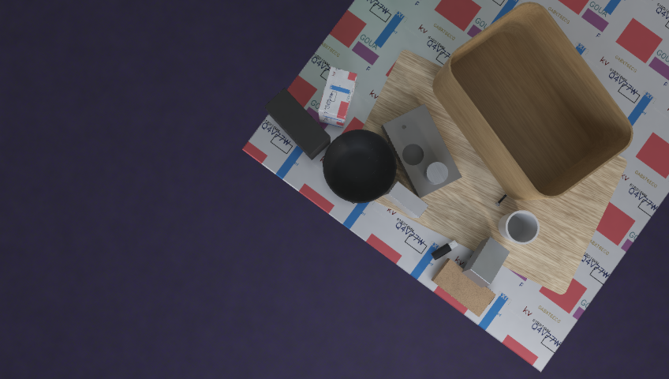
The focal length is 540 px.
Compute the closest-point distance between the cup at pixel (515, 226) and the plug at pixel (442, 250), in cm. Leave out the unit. 8
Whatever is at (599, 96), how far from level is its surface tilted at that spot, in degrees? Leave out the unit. 90
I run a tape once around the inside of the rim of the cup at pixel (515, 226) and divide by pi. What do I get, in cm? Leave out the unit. 5
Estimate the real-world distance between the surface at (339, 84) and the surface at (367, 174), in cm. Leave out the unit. 19
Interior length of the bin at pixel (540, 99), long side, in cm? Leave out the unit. 29
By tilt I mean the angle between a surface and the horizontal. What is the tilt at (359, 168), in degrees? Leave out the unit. 0
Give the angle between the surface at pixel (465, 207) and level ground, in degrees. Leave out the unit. 0
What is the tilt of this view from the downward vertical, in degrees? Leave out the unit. 3
